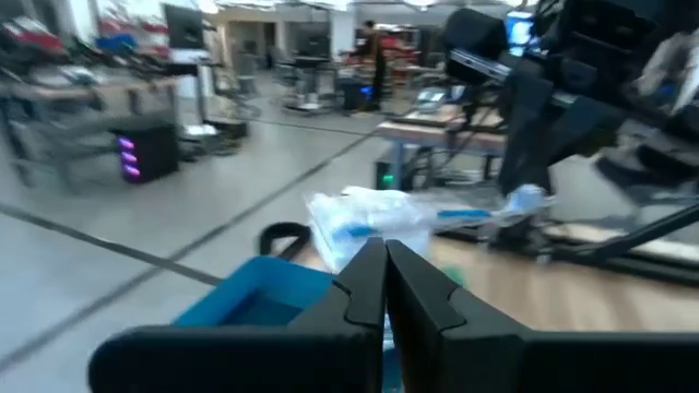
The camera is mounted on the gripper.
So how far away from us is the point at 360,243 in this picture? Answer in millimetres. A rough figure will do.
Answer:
542 millimetres
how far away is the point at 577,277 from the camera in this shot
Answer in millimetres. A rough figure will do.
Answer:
602 millimetres
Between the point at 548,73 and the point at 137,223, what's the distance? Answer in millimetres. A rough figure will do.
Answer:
2911 millimetres
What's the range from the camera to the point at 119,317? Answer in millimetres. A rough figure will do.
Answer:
1671 millimetres
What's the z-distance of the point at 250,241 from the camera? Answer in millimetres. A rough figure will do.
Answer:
2364 millimetres
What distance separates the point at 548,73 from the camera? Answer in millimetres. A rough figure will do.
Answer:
224 millimetres
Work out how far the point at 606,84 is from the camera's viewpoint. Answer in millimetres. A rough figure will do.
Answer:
213 millimetres
